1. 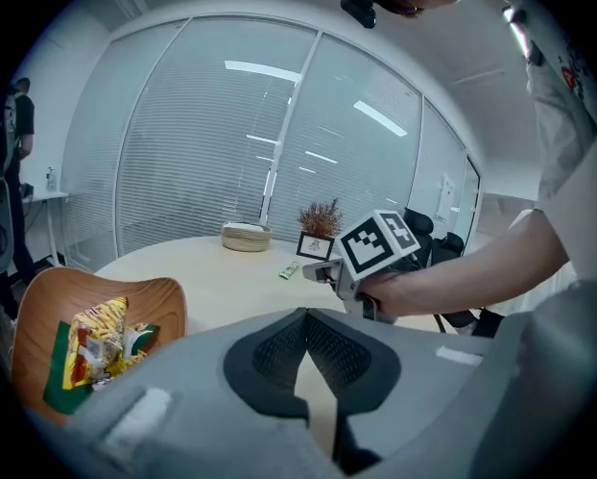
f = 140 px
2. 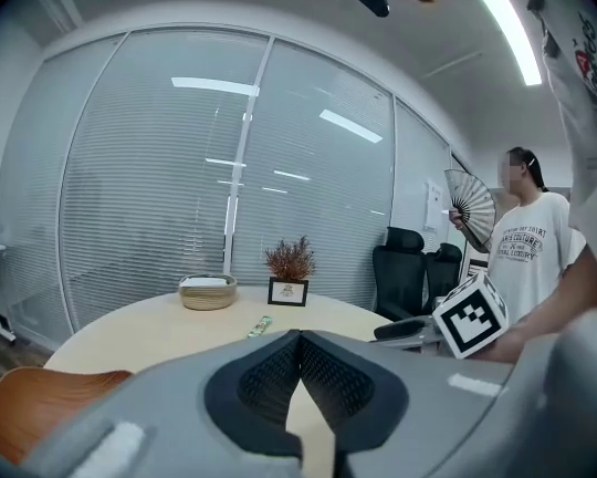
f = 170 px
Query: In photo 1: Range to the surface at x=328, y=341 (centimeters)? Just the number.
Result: 7.8
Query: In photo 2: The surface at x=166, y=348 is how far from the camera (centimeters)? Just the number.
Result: 27.2
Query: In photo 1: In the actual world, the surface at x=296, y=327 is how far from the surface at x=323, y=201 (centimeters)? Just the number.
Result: 85.2
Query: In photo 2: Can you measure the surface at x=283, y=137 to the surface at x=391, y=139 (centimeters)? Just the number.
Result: 91.8
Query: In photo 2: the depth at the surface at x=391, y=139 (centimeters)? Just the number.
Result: 116.6
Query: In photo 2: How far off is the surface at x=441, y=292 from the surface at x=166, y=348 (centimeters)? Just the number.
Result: 179.3
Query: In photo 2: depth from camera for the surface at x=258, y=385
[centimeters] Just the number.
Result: 6.0
